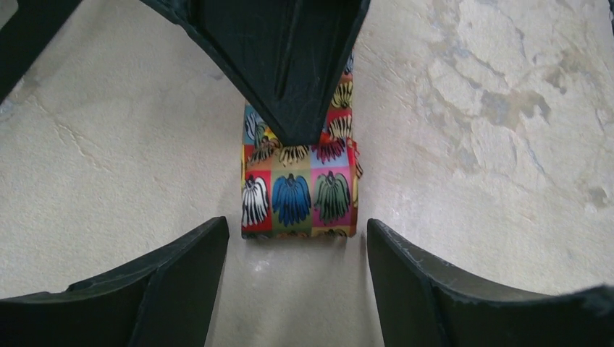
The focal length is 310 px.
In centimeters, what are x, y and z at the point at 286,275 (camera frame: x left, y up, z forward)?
(1.2, -4.9, 15.2)

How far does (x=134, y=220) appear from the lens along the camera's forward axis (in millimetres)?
153

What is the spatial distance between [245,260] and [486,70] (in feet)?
0.641

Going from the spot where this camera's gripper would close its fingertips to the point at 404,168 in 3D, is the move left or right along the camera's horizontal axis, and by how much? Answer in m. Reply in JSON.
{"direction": "right", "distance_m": 0.061}

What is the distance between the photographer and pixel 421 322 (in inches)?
2.95

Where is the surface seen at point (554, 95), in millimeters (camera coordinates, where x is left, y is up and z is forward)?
(-164, 53, 207)

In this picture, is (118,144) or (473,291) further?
(118,144)

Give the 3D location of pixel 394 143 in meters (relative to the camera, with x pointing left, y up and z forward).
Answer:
(-0.049, 0.018, 0.182)

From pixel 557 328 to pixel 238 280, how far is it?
5.21 inches

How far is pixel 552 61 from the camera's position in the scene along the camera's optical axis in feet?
0.709

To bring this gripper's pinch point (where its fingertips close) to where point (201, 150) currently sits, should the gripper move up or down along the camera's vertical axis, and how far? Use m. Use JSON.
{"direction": "up", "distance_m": 0.038}

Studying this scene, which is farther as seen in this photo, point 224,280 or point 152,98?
point 152,98

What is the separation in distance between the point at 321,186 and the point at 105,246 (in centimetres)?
10.8

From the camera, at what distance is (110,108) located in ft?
0.561

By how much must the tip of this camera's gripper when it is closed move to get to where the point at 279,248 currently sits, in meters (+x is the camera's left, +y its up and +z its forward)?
(0.008, -0.012, 0.008)

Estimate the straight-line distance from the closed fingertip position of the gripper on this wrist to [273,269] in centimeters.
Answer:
2.5

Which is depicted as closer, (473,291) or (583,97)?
(473,291)

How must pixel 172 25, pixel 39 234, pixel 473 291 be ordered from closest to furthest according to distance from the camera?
pixel 473 291
pixel 39 234
pixel 172 25

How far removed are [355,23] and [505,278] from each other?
5.88 inches

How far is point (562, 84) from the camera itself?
0.690ft

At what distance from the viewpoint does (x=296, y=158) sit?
0.135 m

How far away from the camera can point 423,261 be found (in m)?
0.094

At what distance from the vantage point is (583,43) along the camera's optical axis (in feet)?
0.739

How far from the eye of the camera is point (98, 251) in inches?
5.78

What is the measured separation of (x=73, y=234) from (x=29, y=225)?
0.021 metres

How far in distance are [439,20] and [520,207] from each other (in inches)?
5.40

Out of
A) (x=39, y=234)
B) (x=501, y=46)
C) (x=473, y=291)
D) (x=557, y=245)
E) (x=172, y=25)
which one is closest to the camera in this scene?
(x=473, y=291)
